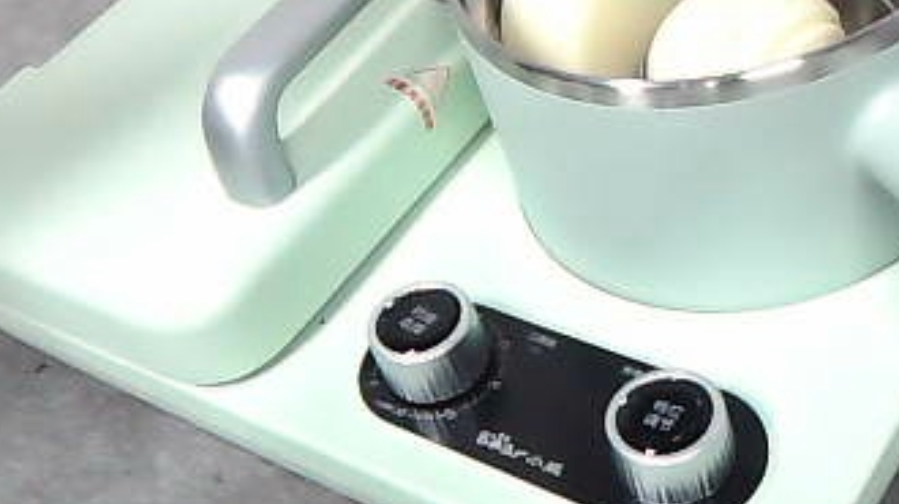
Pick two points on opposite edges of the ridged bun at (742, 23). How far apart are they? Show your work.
Actual span ~ 5.2 cm
Edge pixels: (655, 33), (837, 13)
Span in the image = sqrt((837 - 655)**2 + (33 - 13)**2) = 183 px
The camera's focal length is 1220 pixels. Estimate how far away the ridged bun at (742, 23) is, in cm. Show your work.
Distance from the camera = focal length * actual span / span in the image = 1220 * 5.2 / 183 = 34.7 cm
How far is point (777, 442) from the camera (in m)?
0.337
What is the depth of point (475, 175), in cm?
42.9
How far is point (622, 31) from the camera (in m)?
0.372
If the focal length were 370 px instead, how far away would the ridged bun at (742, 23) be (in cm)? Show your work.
Distance from the camera = focal length * actual span / span in the image = 370 * 5.2 / 183 = 10.5 cm
